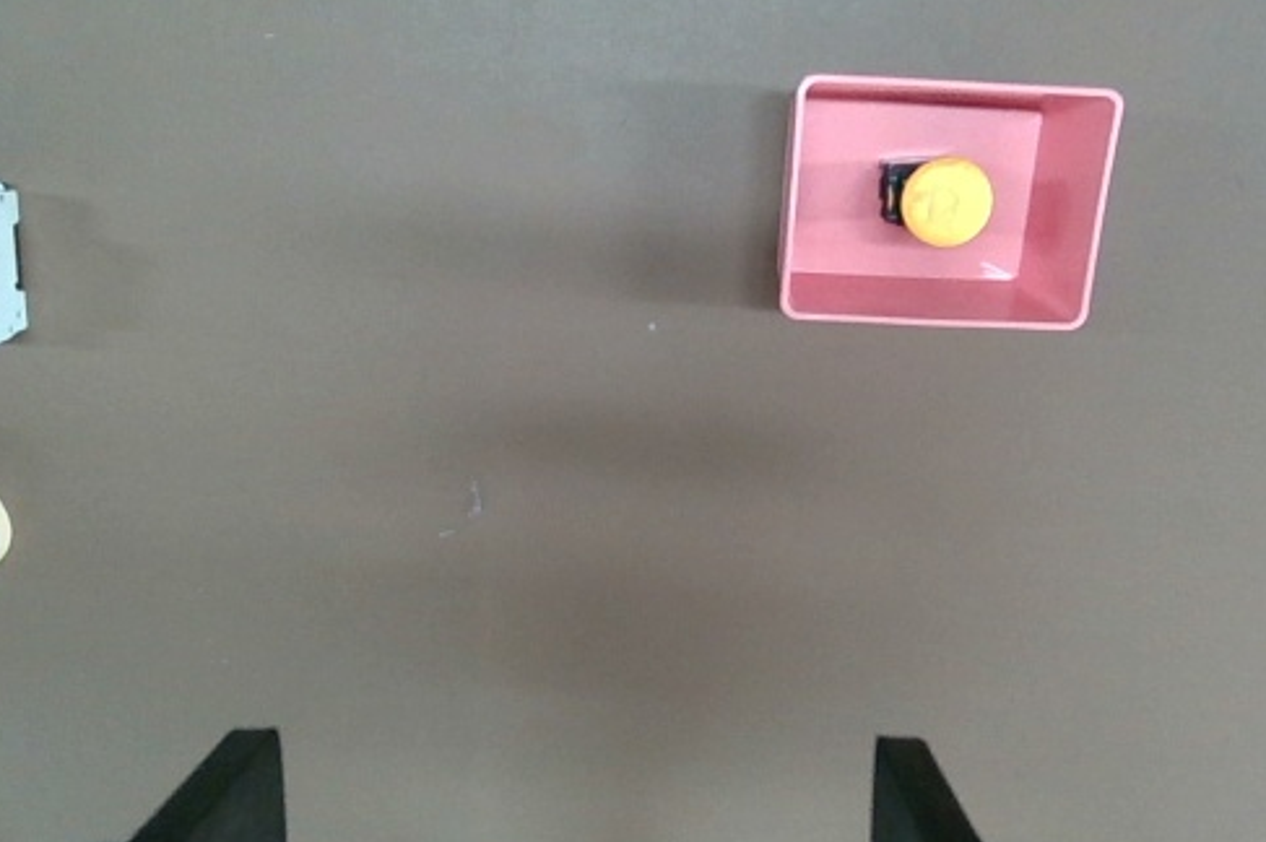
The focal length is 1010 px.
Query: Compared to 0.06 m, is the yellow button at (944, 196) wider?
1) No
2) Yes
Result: 1) No
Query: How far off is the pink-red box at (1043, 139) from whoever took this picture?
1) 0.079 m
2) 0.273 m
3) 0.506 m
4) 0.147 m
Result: 3) 0.506 m
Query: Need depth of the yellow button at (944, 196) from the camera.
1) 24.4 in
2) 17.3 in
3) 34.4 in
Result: 2) 17.3 in
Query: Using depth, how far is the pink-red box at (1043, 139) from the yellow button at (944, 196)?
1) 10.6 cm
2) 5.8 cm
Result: 1) 10.6 cm
